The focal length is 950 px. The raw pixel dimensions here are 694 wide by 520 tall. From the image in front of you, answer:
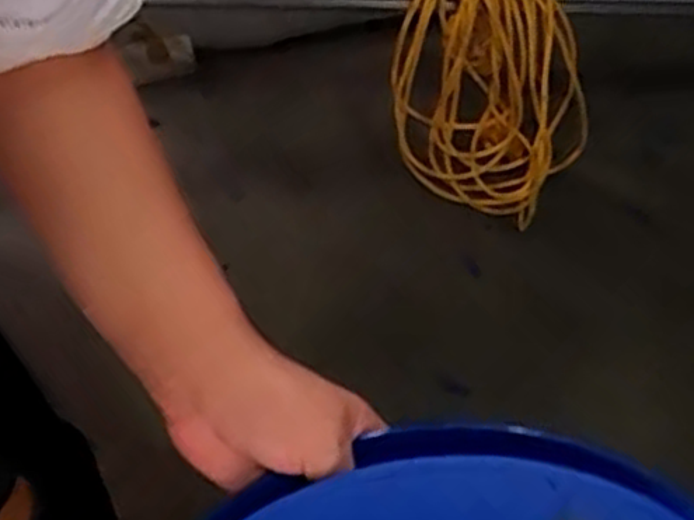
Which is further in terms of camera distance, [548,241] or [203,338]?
[548,241]

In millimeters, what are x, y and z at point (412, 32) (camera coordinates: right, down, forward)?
(92, -319, 1312)

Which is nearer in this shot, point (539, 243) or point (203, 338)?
point (203, 338)

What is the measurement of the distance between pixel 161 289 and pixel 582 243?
1.163 metres

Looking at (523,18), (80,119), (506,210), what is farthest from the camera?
(506,210)

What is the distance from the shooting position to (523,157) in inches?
58.22

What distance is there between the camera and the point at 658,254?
1.496m

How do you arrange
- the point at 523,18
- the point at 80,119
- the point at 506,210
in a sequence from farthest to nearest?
the point at 506,210 > the point at 523,18 > the point at 80,119

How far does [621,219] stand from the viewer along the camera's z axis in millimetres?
1518

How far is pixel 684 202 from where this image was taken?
1549 millimetres

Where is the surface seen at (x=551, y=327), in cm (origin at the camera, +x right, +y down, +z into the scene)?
(32.0, 10.5, 147.8)

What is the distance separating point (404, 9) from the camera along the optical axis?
1320mm

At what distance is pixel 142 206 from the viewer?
0.438 meters

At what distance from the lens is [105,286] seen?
0.440 m

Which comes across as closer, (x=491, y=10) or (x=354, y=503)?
(x=354, y=503)

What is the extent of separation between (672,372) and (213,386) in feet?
3.682

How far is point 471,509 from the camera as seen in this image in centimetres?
44.9

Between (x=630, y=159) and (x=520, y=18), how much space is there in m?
0.486

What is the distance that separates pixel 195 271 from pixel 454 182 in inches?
41.26

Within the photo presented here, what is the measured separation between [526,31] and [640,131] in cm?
49.4

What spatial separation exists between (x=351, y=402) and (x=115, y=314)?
117 mm

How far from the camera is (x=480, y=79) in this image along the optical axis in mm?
1385

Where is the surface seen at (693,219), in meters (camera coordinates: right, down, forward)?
(0.578, -0.067, 1.547)
